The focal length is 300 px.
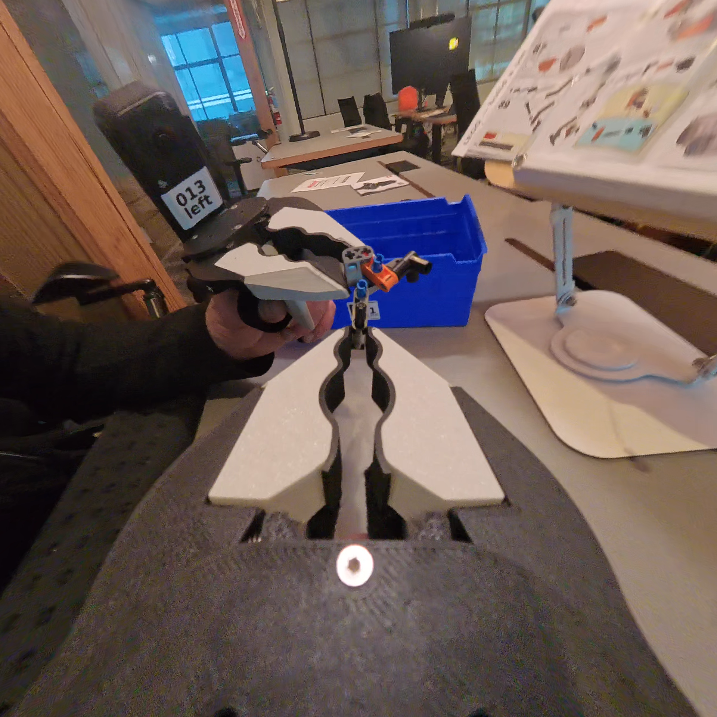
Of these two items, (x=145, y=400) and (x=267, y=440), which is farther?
(x=145, y=400)

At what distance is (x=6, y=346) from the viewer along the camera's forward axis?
0.934 feet

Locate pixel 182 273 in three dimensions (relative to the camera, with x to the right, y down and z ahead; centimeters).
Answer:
(-162.3, -78.5, 276.7)

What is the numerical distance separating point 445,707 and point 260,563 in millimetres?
31

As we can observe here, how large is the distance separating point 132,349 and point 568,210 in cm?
45.5

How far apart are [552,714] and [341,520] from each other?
0.215 meters

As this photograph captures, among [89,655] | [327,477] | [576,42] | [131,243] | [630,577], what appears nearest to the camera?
[89,655]

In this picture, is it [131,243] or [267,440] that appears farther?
[131,243]

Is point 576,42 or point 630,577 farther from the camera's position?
point 576,42

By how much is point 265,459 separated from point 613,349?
367 millimetres

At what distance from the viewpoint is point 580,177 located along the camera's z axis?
215mm

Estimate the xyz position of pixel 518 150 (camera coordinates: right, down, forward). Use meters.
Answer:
(0.151, -0.197, 0.285)

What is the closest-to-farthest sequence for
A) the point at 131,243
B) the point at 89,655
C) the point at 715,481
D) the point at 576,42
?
the point at 89,655 → the point at 715,481 → the point at 576,42 → the point at 131,243

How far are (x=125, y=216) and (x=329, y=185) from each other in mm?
842

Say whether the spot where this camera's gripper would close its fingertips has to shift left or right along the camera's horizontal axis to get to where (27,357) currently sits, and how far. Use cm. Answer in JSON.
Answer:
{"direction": "left", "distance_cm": 32.9}

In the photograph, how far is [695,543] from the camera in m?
0.189

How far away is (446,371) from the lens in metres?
0.333

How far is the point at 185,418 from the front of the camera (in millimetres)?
320

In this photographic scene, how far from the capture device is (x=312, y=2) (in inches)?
194.96

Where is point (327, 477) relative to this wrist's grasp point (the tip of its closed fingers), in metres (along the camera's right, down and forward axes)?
(-0.008, 0.043, -0.083)

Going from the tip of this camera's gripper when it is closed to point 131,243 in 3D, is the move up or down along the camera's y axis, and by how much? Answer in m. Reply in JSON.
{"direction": "up", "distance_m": 0.219}

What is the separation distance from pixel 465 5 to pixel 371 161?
20.289 feet

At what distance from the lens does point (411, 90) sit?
195.22 inches

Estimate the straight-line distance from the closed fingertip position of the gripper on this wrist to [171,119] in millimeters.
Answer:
176

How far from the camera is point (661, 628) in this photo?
0.164 metres

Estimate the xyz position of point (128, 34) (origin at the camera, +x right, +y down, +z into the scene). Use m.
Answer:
(-2.715, -3.832, 3.554)

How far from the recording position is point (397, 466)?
70mm
